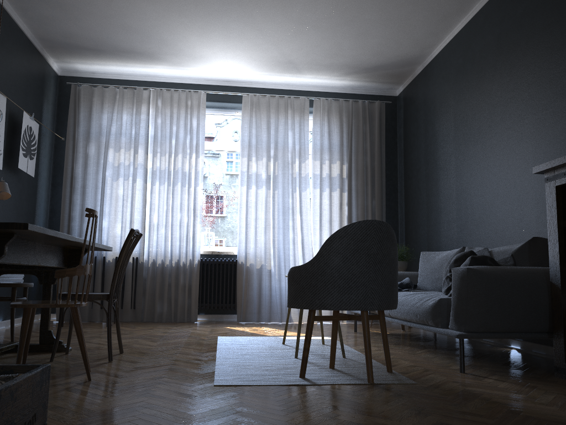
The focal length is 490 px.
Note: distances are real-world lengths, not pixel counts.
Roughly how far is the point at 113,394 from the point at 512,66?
3.68 meters

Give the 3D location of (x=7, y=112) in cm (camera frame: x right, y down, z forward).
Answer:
(-261, -102, 464)

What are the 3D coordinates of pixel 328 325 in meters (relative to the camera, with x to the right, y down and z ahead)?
(0.51, 1.18, 5.51)

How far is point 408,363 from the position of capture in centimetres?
304

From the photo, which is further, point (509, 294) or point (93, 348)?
point (93, 348)

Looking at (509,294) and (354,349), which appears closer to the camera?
(509,294)

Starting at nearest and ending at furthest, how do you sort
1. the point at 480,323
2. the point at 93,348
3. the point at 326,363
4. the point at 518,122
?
the point at 480,323, the point at 326,363, the point at 93,348, the point at 518,122

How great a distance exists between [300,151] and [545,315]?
3.77 m

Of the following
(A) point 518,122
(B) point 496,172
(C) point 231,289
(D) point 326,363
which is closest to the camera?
(D) point 326,363

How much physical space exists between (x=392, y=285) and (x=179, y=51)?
158 inches

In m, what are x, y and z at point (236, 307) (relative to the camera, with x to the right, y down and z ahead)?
(-0.55, 1.03, 5.78)

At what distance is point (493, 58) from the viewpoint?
4.17 m

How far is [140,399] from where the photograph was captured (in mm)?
2034

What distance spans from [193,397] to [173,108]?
449 cm

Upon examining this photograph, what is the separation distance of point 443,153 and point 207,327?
304 centimetres

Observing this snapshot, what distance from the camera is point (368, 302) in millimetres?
2464

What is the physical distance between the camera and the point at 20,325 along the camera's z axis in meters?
4.98

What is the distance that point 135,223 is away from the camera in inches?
227

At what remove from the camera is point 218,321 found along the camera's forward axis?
5.81m

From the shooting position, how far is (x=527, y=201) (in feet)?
12.0

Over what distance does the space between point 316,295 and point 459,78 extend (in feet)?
10.7

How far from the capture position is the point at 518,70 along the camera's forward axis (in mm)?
3804
